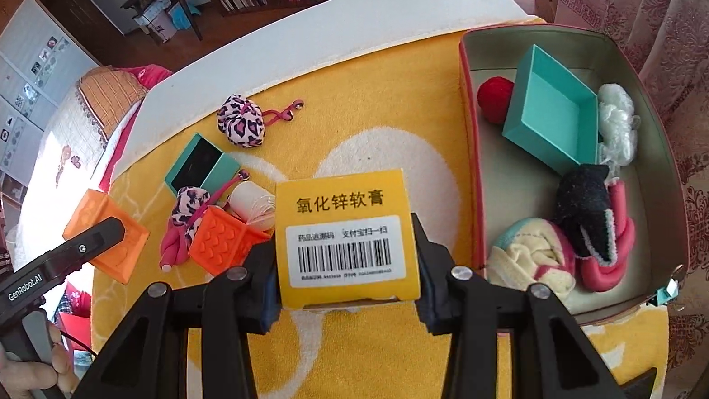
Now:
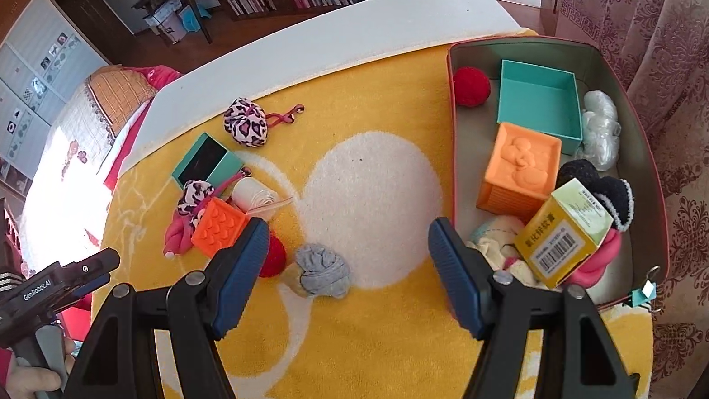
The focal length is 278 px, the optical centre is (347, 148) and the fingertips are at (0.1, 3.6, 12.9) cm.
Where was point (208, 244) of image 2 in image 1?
[206, 258]
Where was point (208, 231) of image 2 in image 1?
[206, 243]
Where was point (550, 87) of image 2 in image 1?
[565, 79]
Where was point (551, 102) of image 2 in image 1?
[567, 95]
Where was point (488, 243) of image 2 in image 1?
[519, 249]
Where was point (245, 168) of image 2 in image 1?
[242, 170]
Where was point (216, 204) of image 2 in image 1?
[213, 213]
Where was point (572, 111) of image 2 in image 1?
[587, 104]
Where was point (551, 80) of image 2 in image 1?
[566, 72]
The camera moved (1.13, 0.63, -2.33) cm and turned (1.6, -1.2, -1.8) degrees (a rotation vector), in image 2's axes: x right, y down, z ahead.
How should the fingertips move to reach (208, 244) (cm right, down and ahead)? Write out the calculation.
Same point in image 1: (206, 258)
Lens distortion: too large to triangulate
Estimated depth ≈ 22.4 cm
Right of the camera ≈ -13.0 cm
Down from the camera ≈ 9.0 cm
From the fingertips = (right, down, depth) − fingertips = (-13.0, 9.0, 22.4) − (0.1, 3.6, 12.9) = (-13.1, 5.4, 9.5) cm
Between the fingers? no
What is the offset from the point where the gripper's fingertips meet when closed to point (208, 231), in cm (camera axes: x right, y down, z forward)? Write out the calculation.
Same point in image 1: (206, 243)
Lens distortion: too large to triangulate
Estimated depth ≈ 23.3 cm
Right of the camera ≈ -13.3 cm
Down from the camera ≈ 7.9 cm
From the fingertips = (right, down, depth) − fingertips = (-13.3, 7.9, 23.3) − (0.1, 3.6, 12.9) = (-13.4, 4.3, 10.4) cm
Between the fingers? no
